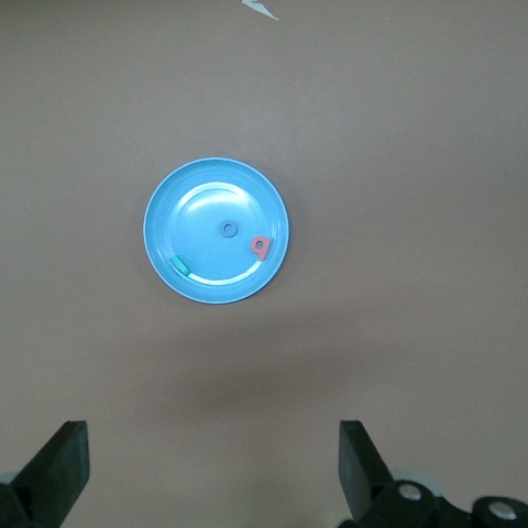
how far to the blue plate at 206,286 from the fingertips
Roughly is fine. 44 centimetres
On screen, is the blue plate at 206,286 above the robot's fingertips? yes
